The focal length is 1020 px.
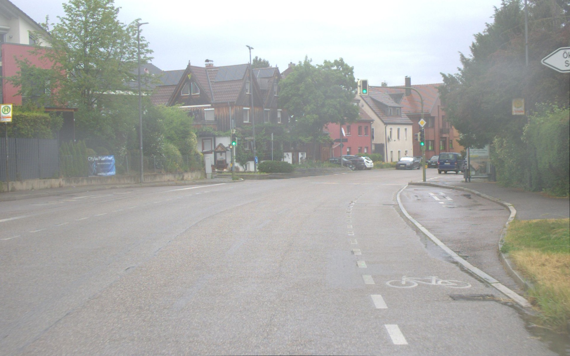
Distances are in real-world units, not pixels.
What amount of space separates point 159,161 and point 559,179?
29805 mm

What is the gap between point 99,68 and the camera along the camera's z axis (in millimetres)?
51658

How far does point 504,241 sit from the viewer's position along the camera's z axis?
18373mm

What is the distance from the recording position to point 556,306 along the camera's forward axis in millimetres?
9391

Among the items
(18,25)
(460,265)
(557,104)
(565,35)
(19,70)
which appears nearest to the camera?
(460,265)

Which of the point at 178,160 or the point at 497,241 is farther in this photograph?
the point at 178,160

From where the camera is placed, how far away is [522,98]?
37.8 meters

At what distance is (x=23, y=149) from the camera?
39220 millimetres

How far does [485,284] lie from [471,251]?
166 inches

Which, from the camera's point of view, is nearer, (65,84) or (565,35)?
(565,35)

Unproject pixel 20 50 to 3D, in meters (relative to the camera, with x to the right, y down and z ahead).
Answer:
(-15.37, -7.20, 59.56)

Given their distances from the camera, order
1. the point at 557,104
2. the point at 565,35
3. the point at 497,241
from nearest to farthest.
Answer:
the point at 497,241 → the point at 557,104 → the point at 565,35

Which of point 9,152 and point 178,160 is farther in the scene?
point 178,160

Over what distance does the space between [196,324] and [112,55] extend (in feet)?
144

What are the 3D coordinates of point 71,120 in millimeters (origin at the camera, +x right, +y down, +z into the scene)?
(-9174, -2349, 44127)

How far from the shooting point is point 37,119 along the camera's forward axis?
40925 millimetres

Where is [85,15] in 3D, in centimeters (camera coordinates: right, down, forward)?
(-1052, -838, 5402)

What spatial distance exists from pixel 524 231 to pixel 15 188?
2426 centimetres

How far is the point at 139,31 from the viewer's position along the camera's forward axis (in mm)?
54123

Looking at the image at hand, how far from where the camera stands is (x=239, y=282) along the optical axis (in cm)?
1277

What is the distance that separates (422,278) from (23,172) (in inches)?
1116

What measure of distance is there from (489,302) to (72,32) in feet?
153

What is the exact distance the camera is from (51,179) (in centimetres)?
4205
